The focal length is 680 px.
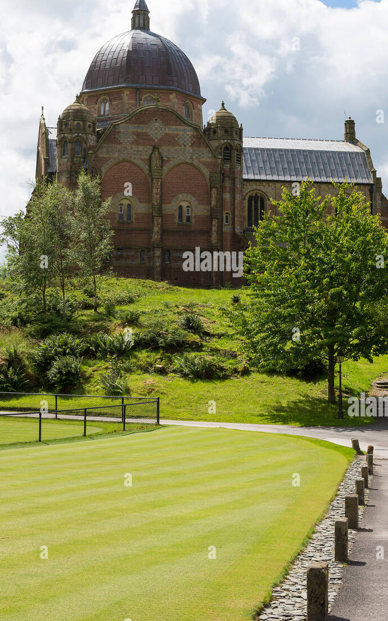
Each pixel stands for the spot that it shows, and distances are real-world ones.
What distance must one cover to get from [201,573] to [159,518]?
2.81m

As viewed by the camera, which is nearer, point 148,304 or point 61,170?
point 148,304

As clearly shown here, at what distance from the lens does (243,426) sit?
3051 cm

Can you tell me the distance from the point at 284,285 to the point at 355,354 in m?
5.20

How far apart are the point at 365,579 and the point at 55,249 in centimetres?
3917

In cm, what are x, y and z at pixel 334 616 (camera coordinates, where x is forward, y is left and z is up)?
(764, -156, -340)

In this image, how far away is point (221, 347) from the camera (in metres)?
42.8

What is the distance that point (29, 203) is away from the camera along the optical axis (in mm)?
51870

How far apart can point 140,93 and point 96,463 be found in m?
56.8

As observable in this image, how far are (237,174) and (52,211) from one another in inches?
946

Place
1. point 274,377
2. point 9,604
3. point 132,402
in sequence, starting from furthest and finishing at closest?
point 274,377 → point 132,402 → point 9,604

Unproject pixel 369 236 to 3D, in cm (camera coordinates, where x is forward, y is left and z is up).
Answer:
(3513, -911, 384)

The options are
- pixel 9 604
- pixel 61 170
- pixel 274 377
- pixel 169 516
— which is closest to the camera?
pixel 9 604

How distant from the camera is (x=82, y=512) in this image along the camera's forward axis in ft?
37.4

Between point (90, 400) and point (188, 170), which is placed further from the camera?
point (188, 170)

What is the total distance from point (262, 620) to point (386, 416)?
2885cm

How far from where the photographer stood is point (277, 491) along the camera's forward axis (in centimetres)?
1436

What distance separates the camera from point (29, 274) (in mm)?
45258

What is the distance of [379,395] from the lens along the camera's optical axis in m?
39.0

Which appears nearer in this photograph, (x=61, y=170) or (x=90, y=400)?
(x=90, y=400)

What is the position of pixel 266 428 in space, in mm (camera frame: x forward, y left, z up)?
(30282, -3196, -5218)

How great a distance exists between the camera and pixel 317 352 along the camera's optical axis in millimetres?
34276

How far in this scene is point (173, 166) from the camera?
209ft
